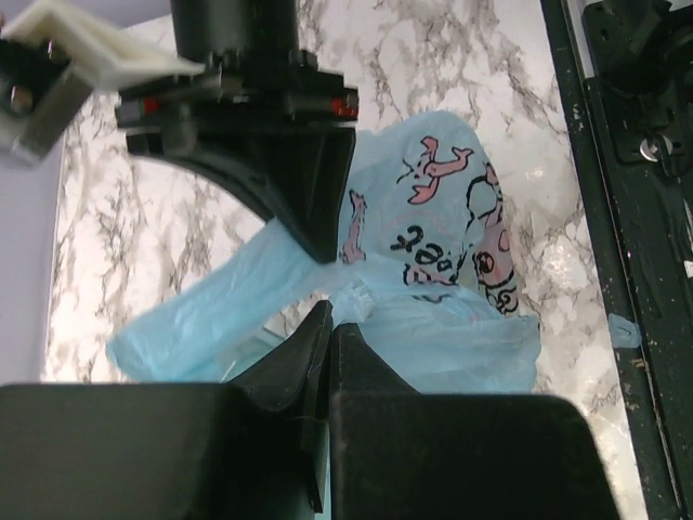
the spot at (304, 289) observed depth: 9.2 inches
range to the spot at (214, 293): 7.5 inches
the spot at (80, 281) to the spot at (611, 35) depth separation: 4.9 inches
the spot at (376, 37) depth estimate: 21.9 inches
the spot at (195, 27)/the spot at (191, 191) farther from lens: the spot at (191, 191)
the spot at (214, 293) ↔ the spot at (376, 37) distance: 19.3 inches
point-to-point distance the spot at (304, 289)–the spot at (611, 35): 19.0 inches
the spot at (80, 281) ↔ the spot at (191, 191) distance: 8.1 inches
